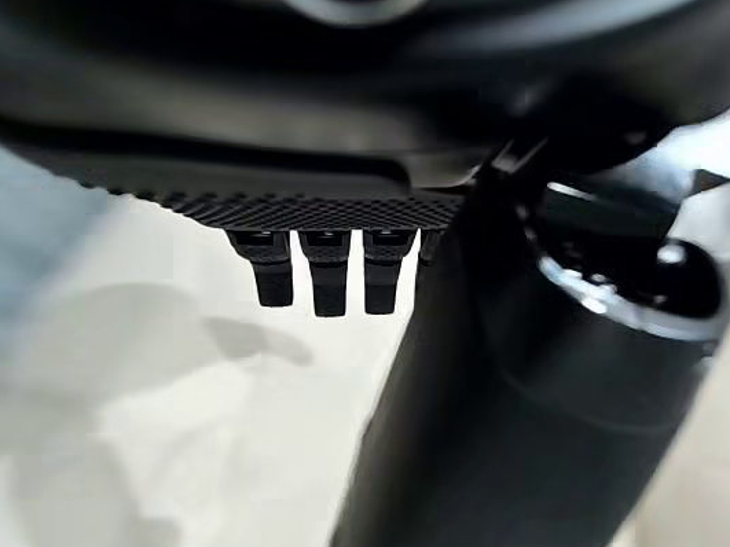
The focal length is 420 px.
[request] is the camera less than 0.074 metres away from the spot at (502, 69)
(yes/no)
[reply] Yes.
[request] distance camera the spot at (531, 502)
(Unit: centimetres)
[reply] 6.8 centimetres.
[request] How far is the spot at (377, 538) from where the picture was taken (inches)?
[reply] 3.1 inches.
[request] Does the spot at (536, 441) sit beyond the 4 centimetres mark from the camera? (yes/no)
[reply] Yes.
